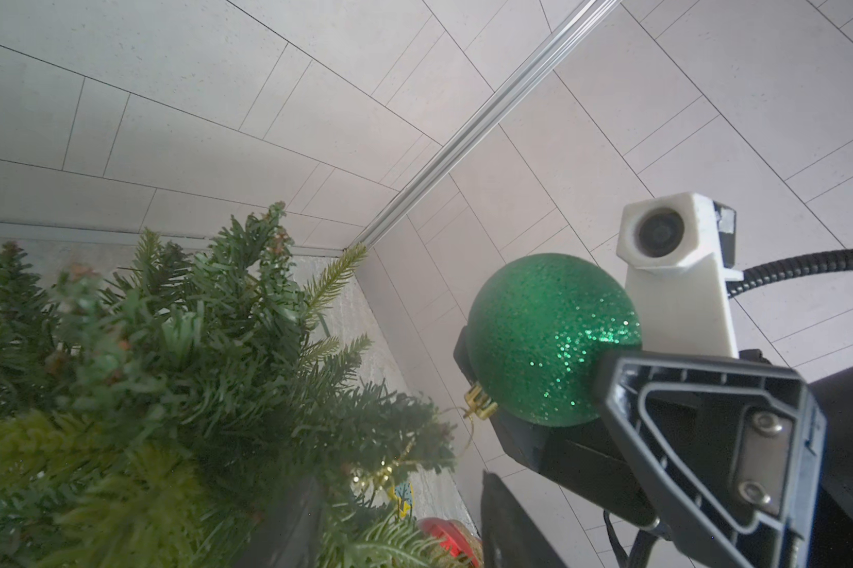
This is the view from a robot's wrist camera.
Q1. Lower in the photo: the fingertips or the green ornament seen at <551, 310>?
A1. The fingertips.

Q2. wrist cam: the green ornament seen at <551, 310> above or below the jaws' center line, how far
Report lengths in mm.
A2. Up: 33 millimetres.

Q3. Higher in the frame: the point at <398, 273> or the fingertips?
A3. The point at <398, 273>.

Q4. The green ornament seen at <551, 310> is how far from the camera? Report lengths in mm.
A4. 106 millimetres.

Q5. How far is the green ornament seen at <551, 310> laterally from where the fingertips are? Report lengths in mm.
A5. Right: 45 millimetres.

